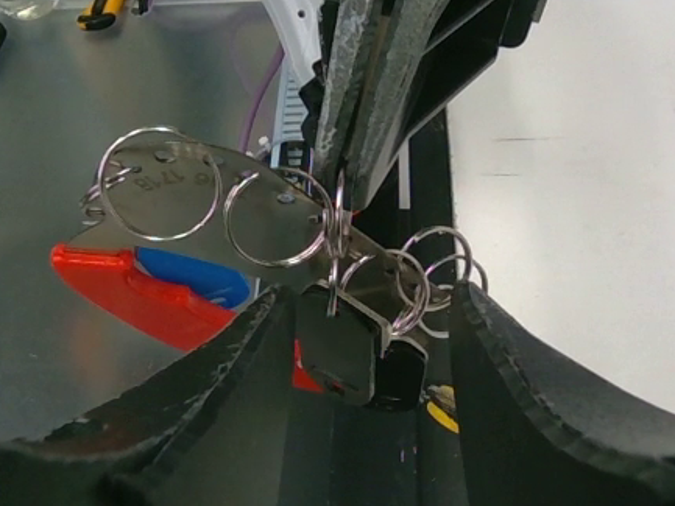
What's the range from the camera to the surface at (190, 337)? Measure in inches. ~6.1 in
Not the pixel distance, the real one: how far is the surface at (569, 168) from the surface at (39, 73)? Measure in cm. ~54.5 cm
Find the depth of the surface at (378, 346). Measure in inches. ~6.5 in
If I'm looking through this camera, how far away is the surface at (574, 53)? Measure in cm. ~65.8 cm
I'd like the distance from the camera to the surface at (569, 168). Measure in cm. ~58.6 cm
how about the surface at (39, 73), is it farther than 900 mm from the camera No
